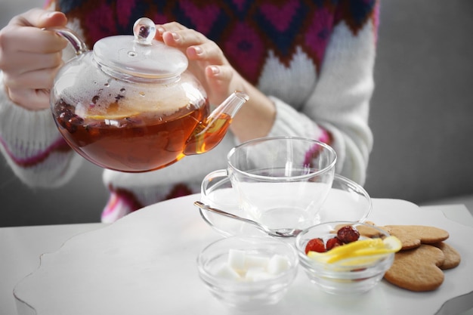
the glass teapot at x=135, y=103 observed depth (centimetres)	73.5
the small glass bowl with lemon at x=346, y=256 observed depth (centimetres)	71.3
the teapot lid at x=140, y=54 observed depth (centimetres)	74.1
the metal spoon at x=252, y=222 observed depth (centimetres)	80.7
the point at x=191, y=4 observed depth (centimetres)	103.0
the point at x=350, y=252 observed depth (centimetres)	71.3
